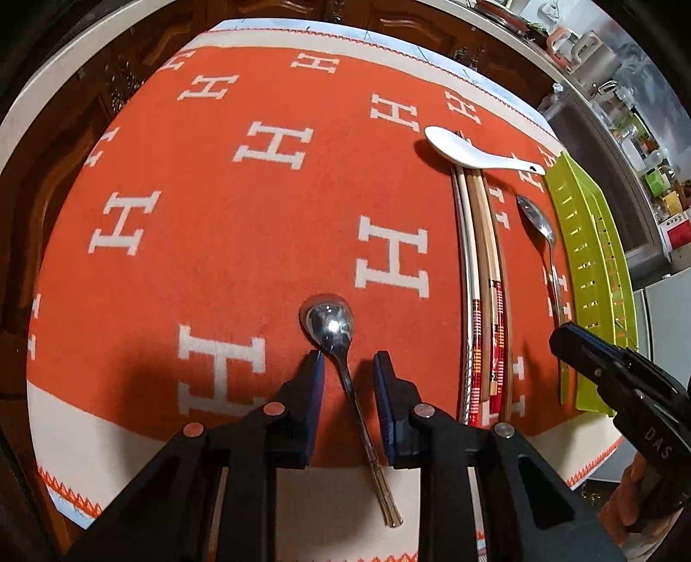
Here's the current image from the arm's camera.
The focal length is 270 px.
Determine the distance from the orange cloth at (216, 182) to point (353, 521). [inches] About 8.5 inches apart.
Could you tell me how far apart the small metal spoon at (331, 324) and point (300, 101) really are? [inches] About 7.3 inches.
I want to know how far the small metal spoon at (331, 324) is from the camera. [inches] Looks like 5.0 inches.
Is the orange cloth at (216, 182) nearer the camera than point (300, 101) is? Answer yes or no. Yes.
